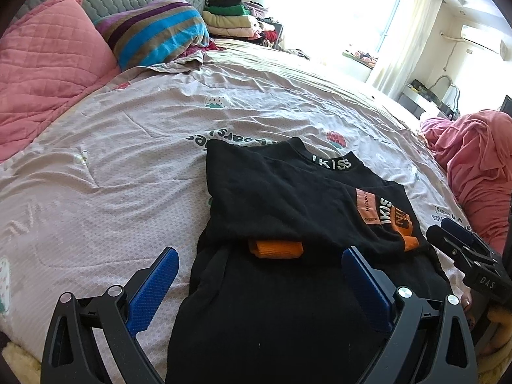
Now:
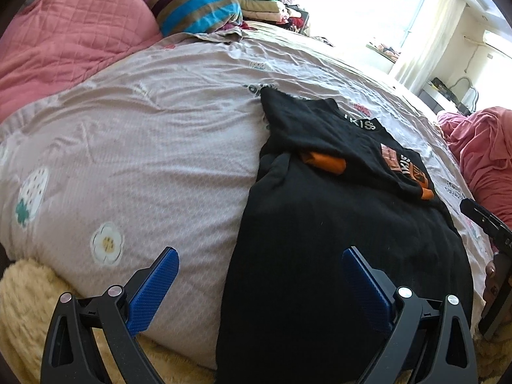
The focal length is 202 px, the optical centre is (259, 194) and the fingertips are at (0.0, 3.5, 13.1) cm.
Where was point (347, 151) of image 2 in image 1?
[306, 228]
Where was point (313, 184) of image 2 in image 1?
[253, 292]
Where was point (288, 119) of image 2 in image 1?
[231, 194]
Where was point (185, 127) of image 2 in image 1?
[117, 214]
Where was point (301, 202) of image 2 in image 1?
[232, 331]
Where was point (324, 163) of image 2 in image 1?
[273, 253]
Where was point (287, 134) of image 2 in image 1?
[226, 221]
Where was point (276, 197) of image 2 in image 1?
[203, 328]
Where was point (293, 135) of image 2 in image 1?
[233, 222]
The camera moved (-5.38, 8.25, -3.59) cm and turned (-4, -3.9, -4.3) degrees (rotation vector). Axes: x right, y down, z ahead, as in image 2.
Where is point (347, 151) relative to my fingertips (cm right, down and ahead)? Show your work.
Same point in image 1: (306, 228)
Lens distortion: too large to triangulate
Depth by eye ~ 23.8 cm
Right of the camera ~ 11.4 cm
Down from the camera ~ -5.6 cm
Offset = (right, down, depth) - fingertips = (11.4, -5.6, 23.8) - (0.0, 3.5, 13.1) = (11.4, -9.1, 10.7) cm
Between the fingers? no
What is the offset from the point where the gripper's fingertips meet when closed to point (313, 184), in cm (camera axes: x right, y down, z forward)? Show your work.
Same point in image 1: (253, 292)
Lens distortion: too large to triangulate
Depth by eye ~ 19.7 cm
Right of the camera = (x - centre x) * depth / focal length = (313 - 259) * 19.7 / 202 = 5.3 cm
Down from the camera = (y - centre y) * depth / focal length = (184 - 194) * 19.7 / 202 = -1.0 cm
Offset = (right, down, depth) - fingertips = (5.3, -1.0, 19.7) - (0.0, 3.5, 13.1) = (5.3, -4.5, 6.6) cm
Between the fingers? no
